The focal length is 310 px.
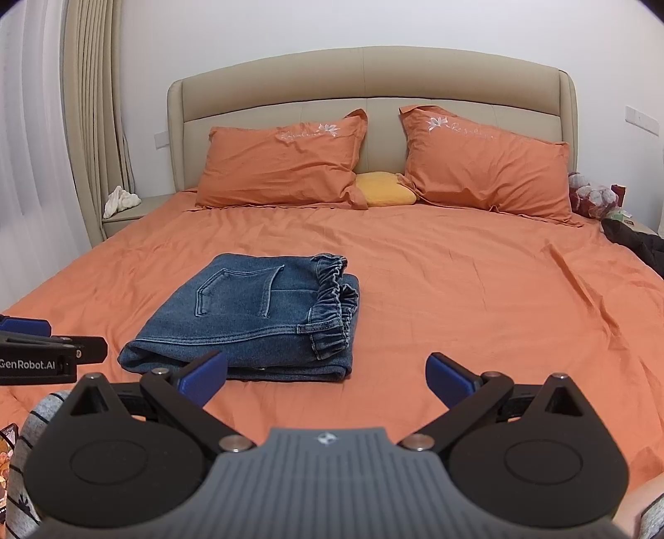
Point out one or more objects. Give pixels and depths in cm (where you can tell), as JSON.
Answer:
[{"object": "pants", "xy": [257, 319], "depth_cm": 41.5}, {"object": "striped sleeve", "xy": [20, 457]}]

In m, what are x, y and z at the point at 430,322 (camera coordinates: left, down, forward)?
(-0.165, 0.074, 0.505)

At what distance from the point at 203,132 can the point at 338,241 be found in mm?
998

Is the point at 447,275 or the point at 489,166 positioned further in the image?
the point at 489,166

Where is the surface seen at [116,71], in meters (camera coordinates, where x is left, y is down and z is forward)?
(1.208, -1.165, 1.127)

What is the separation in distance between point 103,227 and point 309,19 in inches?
57.30

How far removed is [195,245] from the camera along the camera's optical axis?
809mm

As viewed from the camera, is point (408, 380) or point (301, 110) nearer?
point (408, 380)

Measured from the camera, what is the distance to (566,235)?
77.3cm

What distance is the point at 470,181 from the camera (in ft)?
3.13

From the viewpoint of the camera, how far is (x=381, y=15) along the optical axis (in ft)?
3.16

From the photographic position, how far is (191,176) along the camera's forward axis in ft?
4.45

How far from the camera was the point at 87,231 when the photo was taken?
4.018 ft

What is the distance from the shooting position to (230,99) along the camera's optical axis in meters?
1.20

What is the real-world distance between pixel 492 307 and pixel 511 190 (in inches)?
24.40

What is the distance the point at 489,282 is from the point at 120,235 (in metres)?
1.16

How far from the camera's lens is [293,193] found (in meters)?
1.04

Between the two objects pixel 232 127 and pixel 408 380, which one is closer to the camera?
pixel 408 380
